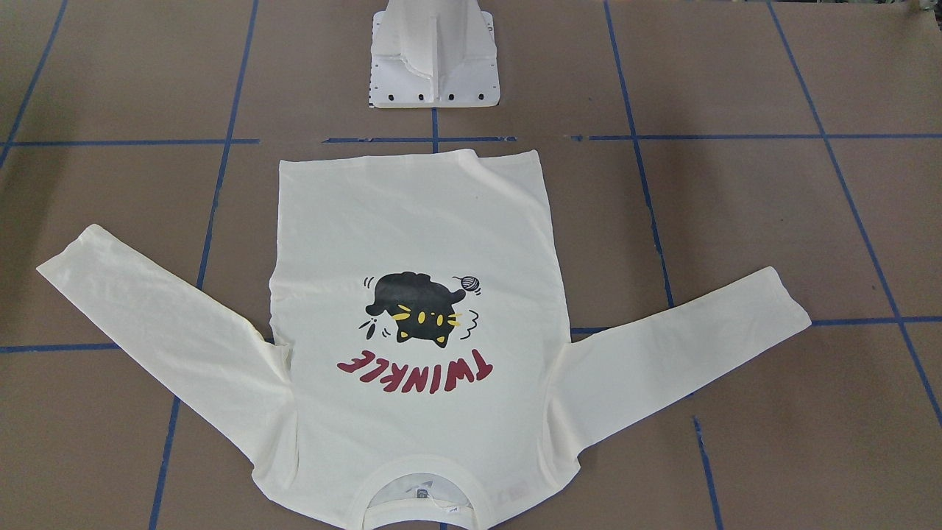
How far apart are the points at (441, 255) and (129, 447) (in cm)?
55.0
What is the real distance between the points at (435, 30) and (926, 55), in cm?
113.8
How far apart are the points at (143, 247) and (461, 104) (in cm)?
63.7
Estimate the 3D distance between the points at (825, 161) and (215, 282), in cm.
117.5
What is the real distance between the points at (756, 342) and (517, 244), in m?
0.43
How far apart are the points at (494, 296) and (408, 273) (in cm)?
15.0
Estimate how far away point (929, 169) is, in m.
1.02
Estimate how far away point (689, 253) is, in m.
0.92
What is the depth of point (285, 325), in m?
0.82
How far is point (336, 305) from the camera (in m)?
0.84
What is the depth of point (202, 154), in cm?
96.5
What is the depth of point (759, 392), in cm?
81.6
